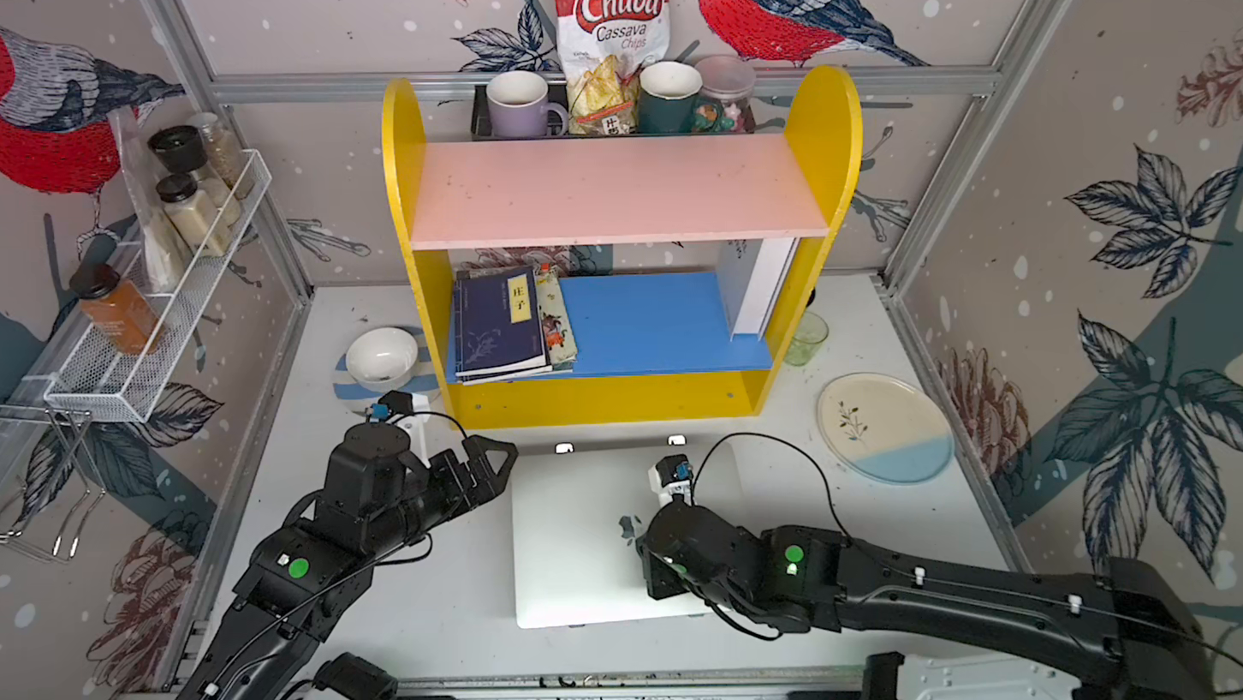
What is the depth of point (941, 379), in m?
1.137
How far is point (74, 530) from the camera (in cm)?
63.0
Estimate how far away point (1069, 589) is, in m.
0.448
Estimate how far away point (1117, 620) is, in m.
0.430
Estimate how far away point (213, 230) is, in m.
0.795
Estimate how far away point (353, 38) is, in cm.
92.2
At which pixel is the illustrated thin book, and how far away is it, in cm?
(560, 340), 94.1 cm
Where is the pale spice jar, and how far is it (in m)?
(188, 208), 0.769 m
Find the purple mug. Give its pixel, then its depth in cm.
(520, 108), 82.6 cm
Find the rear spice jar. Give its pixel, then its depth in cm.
(226, 152), 86.1 cm
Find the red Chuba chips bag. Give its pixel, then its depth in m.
(611, 1), 0.794 m
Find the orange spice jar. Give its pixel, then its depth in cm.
(113, 302), 66.0 cm
